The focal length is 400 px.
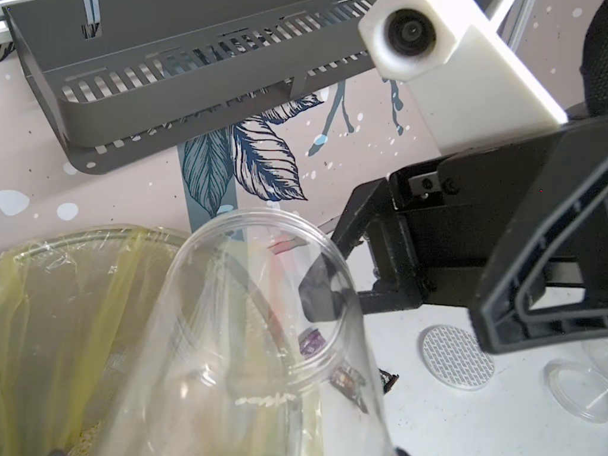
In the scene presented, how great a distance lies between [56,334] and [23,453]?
0.11m

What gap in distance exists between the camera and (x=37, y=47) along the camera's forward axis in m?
0.29

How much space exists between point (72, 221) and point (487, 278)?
1.495ft

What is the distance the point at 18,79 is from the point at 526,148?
40.1cm

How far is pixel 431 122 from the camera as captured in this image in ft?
0.66

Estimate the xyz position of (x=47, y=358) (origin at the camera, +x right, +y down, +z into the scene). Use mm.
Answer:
(-213, 102, 297)

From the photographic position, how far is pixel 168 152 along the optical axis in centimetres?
49.3

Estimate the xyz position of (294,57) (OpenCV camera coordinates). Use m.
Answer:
(-0.011, -0.129, 0.335)

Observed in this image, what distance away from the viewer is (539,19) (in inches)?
31.33

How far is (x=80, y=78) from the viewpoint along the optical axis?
318mm

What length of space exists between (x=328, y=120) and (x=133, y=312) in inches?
17.94

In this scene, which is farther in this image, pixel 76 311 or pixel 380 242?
pixel 76 311

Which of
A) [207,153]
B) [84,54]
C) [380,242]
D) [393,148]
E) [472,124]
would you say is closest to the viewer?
[472,124]

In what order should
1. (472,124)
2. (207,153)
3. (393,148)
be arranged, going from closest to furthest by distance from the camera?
(472,124), (207,153), (393,148)

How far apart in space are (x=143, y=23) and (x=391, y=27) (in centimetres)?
26.6

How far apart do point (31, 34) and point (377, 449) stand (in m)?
0.35

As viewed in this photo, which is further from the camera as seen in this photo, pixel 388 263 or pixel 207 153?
pixel 207 153

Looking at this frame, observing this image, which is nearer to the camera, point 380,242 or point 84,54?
point 380,242

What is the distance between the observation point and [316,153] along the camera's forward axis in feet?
2.27

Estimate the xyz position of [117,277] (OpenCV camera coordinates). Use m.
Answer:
(-0.149, 0.037, 0.298)

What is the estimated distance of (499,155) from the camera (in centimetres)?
18.4

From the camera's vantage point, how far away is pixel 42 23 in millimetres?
286

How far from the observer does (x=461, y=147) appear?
0.20m
